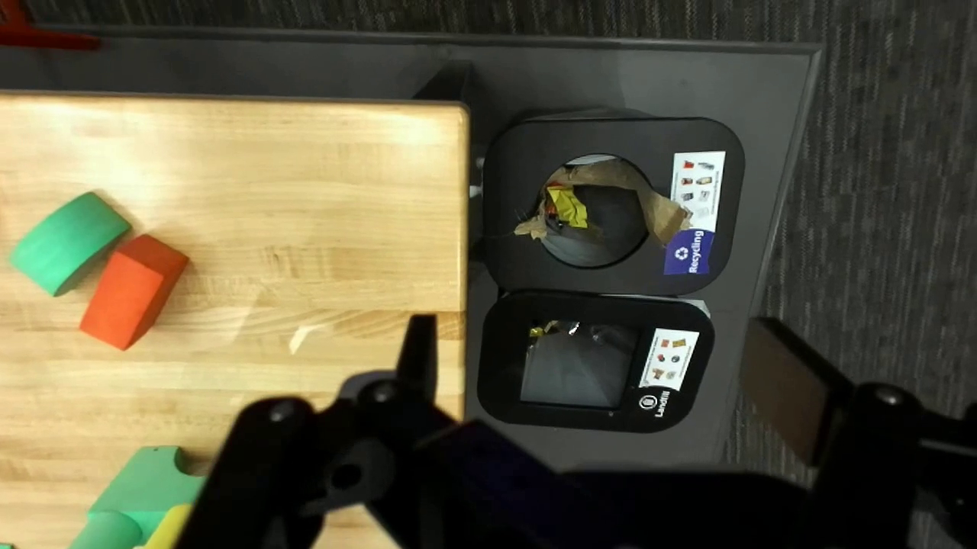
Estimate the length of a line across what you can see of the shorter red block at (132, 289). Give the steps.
True size ~ 8.2 cm
Opposite edges: (103, 341), (160, 241)
Size in the image = sqrt((160 - 103)**2 + (341 - 241)**2) = 115 px
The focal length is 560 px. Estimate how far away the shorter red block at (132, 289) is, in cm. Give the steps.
Distance = focal length * true size / size in the image = 560 * 8.2 / 115 = 39.9 cm
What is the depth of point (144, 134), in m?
0.389
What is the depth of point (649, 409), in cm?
100.6
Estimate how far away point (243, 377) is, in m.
0.458
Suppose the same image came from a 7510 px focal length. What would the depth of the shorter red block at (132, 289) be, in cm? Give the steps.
Distance = focal length * true size / size in the image = 7510 * 8.2 / 115 = 535.5 cm
